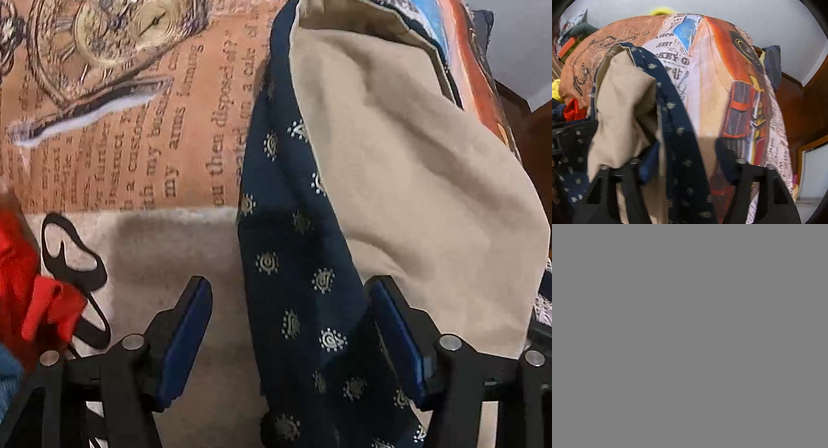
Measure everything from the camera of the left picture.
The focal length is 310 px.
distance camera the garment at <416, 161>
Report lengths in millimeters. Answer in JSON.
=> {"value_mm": 114}
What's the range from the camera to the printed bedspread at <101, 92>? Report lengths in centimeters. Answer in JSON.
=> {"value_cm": 15.3}
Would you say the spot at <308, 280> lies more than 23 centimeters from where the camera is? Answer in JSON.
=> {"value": false}
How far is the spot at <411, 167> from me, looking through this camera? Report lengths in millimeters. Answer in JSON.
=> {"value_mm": 114}
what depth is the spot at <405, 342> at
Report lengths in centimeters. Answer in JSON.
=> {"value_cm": 7.5}
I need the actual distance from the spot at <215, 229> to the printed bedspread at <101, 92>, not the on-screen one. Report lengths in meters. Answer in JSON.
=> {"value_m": 0.115}
